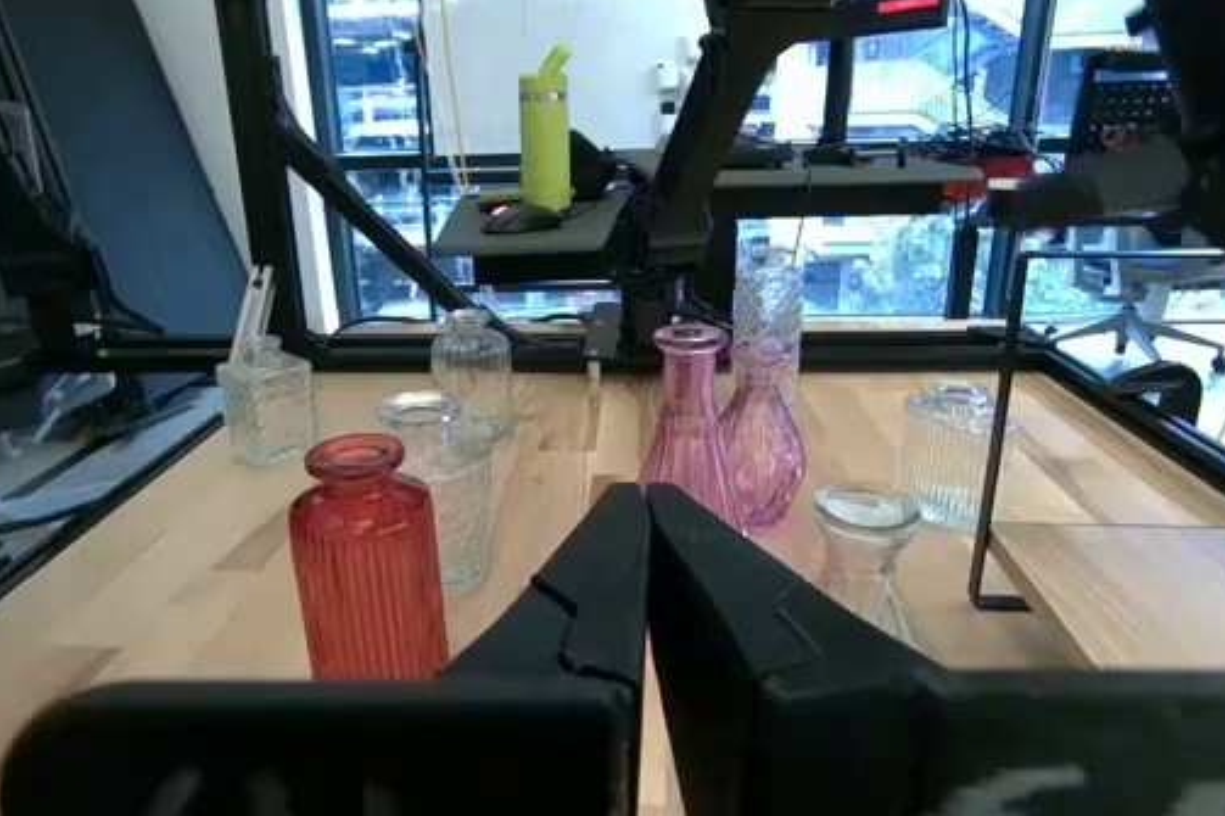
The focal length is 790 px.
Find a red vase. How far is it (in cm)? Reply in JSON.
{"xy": [359, 520], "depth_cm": 27.4}
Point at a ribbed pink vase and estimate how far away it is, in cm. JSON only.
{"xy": [685, 461], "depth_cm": 38.4}
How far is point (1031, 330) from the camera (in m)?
0.78
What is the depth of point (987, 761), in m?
0.04
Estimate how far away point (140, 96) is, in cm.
305.6
